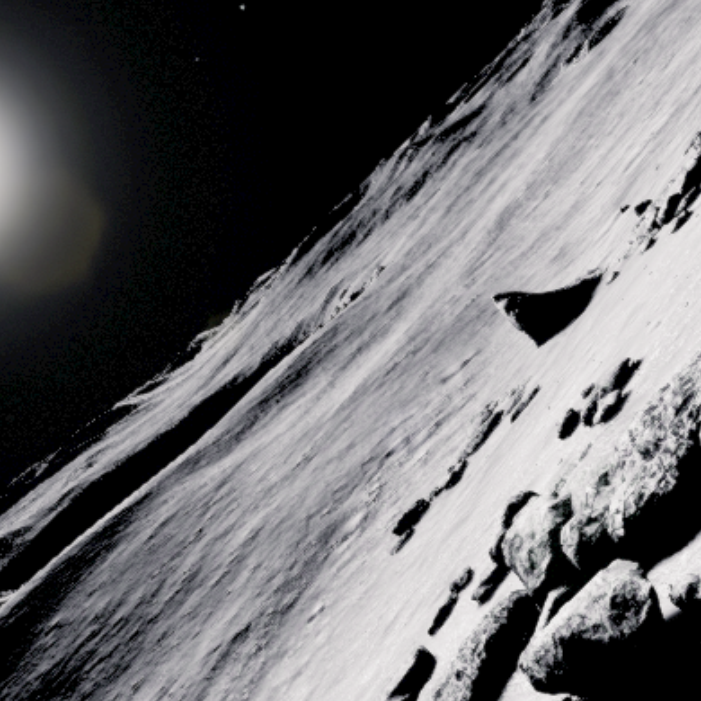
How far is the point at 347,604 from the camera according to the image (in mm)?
15993

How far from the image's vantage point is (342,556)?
20.1 meters

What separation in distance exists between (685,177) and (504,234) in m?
31.5

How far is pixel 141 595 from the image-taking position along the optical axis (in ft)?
121

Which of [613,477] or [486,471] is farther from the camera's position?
[486,471]

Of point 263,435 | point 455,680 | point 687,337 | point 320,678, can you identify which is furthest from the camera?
point 263,435

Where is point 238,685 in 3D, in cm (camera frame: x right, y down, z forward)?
(-394, 1167, 1923)

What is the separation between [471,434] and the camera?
17.9m

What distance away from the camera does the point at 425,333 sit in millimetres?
36358

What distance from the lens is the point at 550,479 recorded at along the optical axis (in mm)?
8548

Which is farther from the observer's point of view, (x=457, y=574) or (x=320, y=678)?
(x=320, y=678)

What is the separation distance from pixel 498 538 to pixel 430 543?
246 inches

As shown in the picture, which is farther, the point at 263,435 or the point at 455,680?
the point at 263,435

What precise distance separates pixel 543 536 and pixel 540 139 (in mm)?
81055

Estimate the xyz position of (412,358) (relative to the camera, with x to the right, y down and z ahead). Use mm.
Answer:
(3414, 541, 33341)

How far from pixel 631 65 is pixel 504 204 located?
14.4 meters

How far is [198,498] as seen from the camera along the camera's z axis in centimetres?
4709

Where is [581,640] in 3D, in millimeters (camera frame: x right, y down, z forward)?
(1334, 1703, 3418)

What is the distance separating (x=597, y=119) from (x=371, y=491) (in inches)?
1509

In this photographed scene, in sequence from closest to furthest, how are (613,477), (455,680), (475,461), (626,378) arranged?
(613,477), (455,680), (626,378), (475,461)

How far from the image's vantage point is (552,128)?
2883 inches

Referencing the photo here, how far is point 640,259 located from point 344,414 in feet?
74.6

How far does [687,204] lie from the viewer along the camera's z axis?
1324 cm
